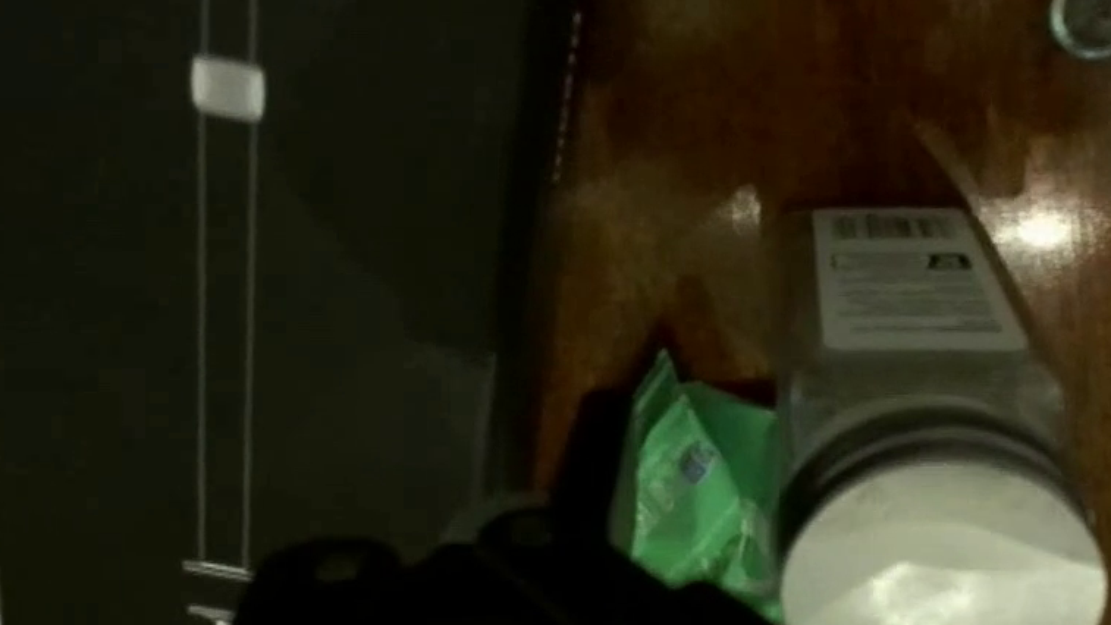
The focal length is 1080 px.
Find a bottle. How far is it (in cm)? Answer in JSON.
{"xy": [940, 568], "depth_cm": 13.3}
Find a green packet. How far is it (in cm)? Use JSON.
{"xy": [691, 505], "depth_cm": 22.6}
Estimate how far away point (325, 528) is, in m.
0.186
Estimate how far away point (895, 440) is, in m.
0.136
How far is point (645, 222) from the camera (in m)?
0.231
